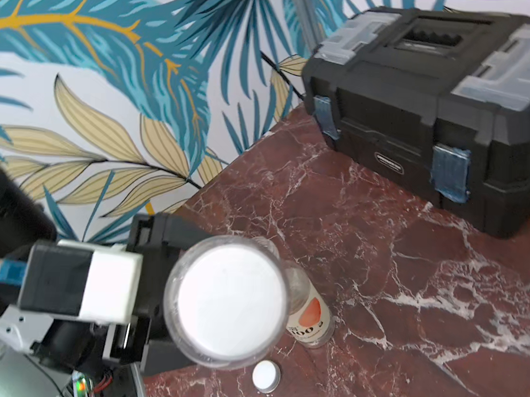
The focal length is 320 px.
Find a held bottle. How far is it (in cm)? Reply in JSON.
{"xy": [223, 360], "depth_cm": 11.3}
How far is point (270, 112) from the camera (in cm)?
88.1
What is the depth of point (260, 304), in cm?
11.3
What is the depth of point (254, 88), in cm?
82.4
